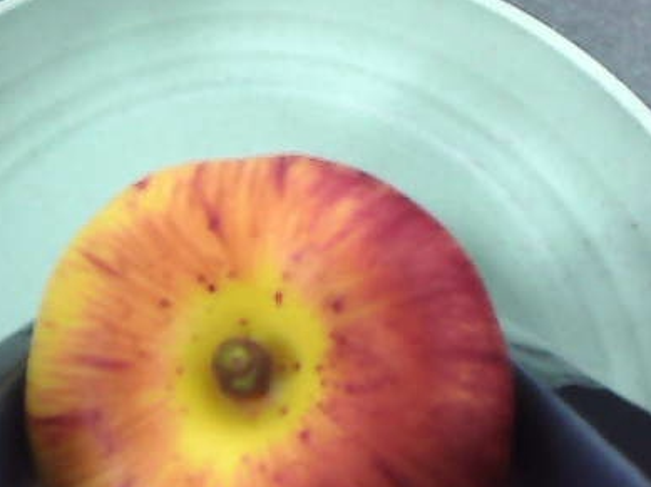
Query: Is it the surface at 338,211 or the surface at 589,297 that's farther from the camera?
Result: surface at 589,297
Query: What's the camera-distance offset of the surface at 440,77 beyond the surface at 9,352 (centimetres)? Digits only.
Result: 6.4
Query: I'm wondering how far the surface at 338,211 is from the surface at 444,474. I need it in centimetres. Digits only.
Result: 3.3
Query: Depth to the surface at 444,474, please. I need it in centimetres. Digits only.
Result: 8.9
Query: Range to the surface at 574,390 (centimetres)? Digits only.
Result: 10.7
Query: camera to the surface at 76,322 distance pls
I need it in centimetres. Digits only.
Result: 9.2
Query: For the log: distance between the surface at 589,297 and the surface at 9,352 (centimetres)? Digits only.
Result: 11.6
